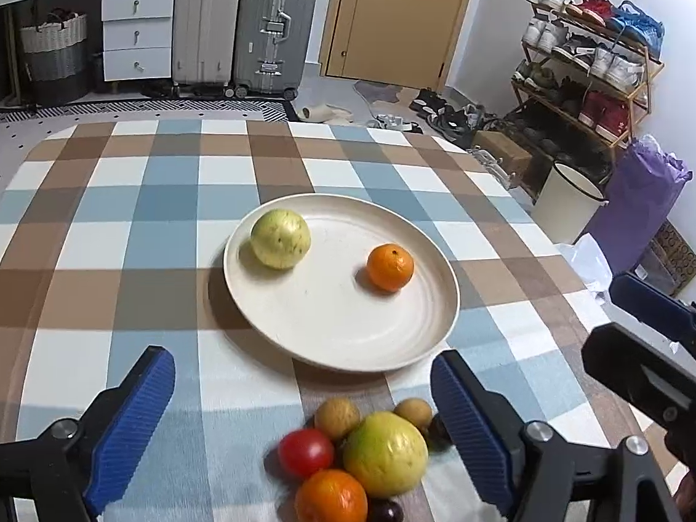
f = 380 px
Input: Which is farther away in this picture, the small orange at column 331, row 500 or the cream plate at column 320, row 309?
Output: cream plate
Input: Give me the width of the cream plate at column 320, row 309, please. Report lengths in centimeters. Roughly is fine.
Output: 20
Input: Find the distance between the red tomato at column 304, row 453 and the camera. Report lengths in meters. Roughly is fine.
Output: 0.19
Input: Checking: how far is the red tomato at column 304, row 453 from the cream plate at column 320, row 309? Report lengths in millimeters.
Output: 131
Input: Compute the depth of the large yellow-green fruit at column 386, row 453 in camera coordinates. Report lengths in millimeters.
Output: 175
